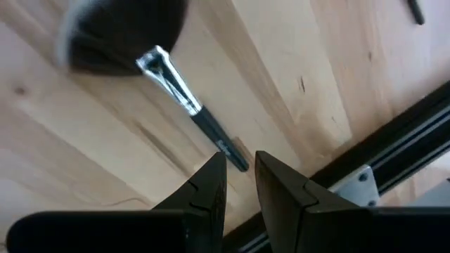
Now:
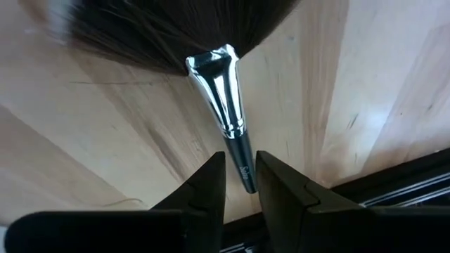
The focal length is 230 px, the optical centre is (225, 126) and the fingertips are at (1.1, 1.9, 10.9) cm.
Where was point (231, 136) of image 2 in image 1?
[192, 112]
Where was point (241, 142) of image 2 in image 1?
[205, 117]
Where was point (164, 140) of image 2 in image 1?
[154, 135]
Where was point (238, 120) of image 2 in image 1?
[190, 97]
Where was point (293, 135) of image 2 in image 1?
[256, 110]
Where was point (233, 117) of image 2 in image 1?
[185, 96]
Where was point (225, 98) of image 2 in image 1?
[173, 83]
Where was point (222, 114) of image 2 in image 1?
[177, 96]
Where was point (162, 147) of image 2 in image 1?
[154, 142]
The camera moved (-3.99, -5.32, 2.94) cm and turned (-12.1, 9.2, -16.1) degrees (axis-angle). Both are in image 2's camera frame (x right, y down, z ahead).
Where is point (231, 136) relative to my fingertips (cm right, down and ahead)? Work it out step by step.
Match in image 1: (192, 112)
Lens distortion: small
Without the rotation = (192, 112) rotated by (12.1, -9.2, 16.1) degrees = (164, 46)
Parallax in y = 46 − 136 = -90 px
Pixels from centre = 46 − 126 = -80 px
Depth = (focal length × move down − pixels from centre × move ahead) / parallax = (230 × (-5.32) − (-80) × 2.94) / (-90) = (-1223.6 − (-235.2)) / (-90) = -988.4 / (-90) = 11.0 cm
Right of the camera = (x − centre x) × depth / focal length = (231 − 225) × 11.0 / 230 = 0.3 cm
Down from the camera = (y − centre y) × depth / focal length = (136 − 126) × 11.0 / 230 = 0.5 cm
Offset = (right, down, depth) − fingertips = (0.3, 0.5, 11.0) − (1.1, 1.9, 10.9) = (-0.8, -1.4, 0.1) cm
Between the fingers? maybe
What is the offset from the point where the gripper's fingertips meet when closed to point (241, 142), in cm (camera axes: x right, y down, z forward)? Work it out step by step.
Match in image 1: (205, 117)
Lens distortion: small
Without the rotation = (205, 117) rotated by (12.1, -9.2, 16.1) degrees = (177, 56)
Parallax in y = 56 − 142 = -86 px
Pixels from centre = 56 − 126 = -70 px
Depth = (focal length × move down − pixels from centre × move ahead) / parallax = (230 × (-5.32) − (-70) × 2.94) / (-86) = (-1223.6 − (-205.8)) / (-86) = -1017.8 / (-86) = 11.8 cm
Right of the camera = (x − centre x) × depth / focal length = (241 − 225) × 11.8 / 230 = 0.8 cm
Down from the camera = (y − centre y) × depth / focal length = (142 − 126) × 11.8 / 230 = 0.8 cm
Offset = (right, down, depth) − fingertips = (0.8, 0.8, 11.8) − (1.1, 1.9, 10.9) = (-0.3, -1.1, 0.9) cm
Between the fingers? maybe
